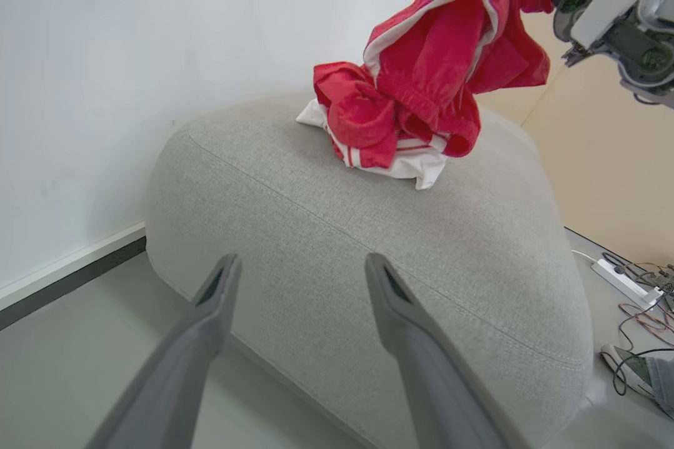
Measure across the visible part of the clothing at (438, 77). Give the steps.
True span ≈ 13.5 cm
Edge pixels: (387, 19), (480, 125)
Span in the image = √((480 - 387)² + (125 - 19)²) = 141 px
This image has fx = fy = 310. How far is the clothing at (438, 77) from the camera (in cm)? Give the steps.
Distance from the camera = focal length × true span / span in the image = 310 × 13.5 / 141 = 29.7 cm
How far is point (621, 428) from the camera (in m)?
0.630
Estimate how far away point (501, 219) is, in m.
0.352
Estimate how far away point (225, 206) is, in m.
0.338
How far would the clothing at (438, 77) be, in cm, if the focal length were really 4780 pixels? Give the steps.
Distance from the camera = focal length × true span / span in the image = 4780 × 13.5 / 141 = 457.7 cm
